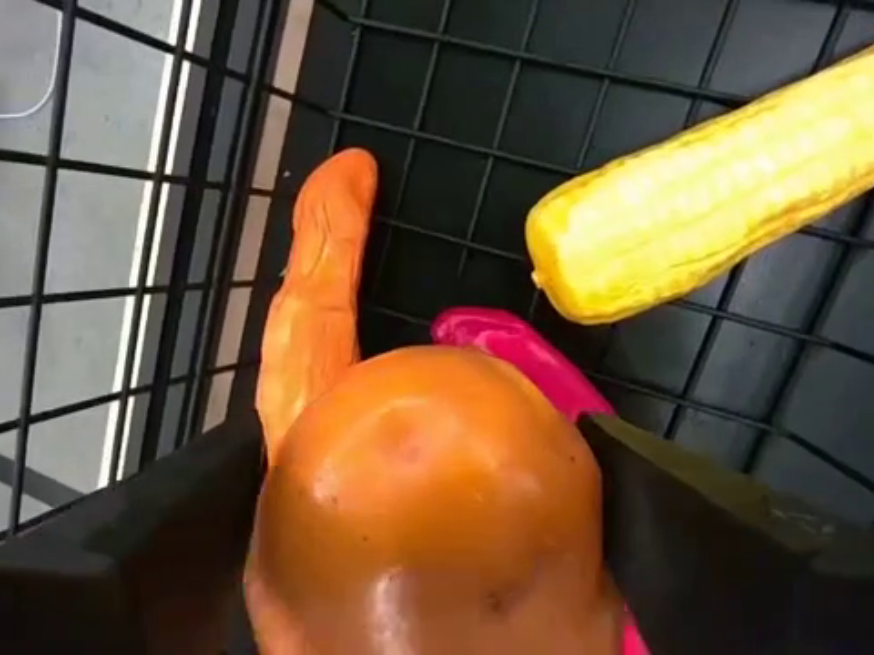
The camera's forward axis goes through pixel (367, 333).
(1) The carrot's position minus the fingertip position, in camera axes x right, y down, z forward, units of cm: what is it?
Solution: [-2.4, -3.4, 5.9]
